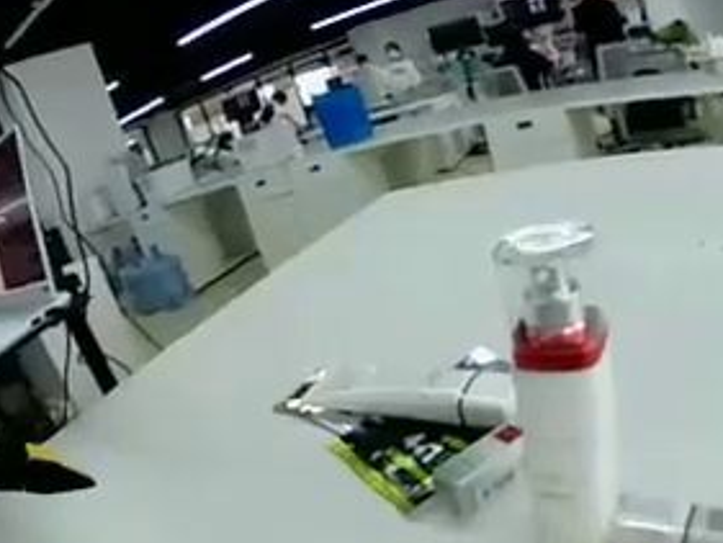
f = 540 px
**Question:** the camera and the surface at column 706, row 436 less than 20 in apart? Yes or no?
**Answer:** Yes

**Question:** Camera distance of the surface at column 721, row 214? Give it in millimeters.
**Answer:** 590 mm

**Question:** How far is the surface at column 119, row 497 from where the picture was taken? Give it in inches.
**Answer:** 15.8 in

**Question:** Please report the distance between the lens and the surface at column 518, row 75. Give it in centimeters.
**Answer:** 381.2 cm

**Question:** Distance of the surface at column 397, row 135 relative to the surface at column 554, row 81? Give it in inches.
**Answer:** 77.3 in

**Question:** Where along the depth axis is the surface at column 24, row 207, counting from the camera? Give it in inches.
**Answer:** 24.0 in

